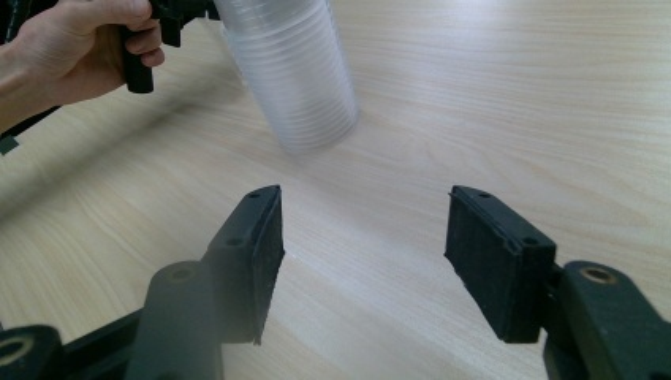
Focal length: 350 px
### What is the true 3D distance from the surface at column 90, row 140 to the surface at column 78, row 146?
Roughly 1.5 cm.

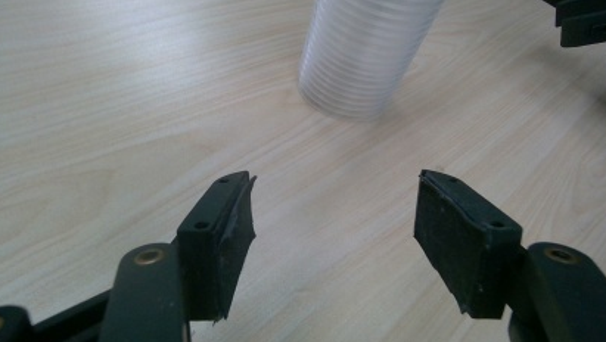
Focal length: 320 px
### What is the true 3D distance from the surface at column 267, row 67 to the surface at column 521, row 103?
Roughly 22.6 cm.

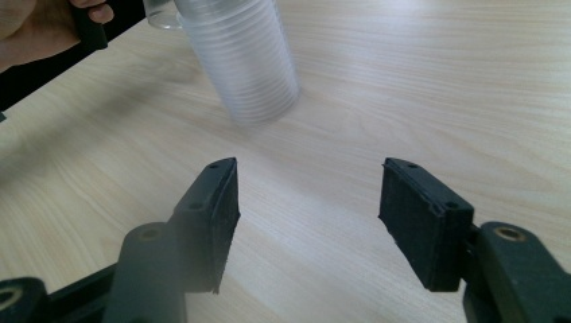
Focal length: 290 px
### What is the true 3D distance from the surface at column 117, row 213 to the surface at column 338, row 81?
Roughly 21.2 cm.

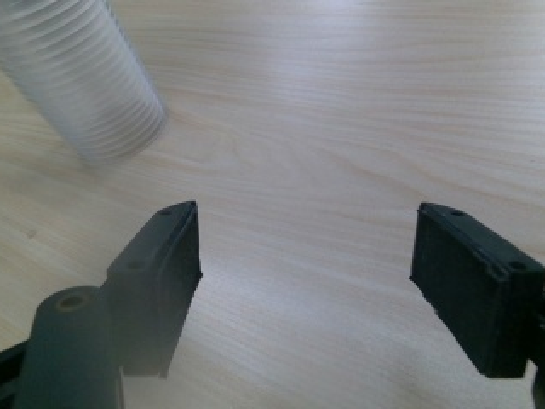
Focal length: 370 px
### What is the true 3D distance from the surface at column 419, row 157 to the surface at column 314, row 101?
Roughly 7.9 cm.

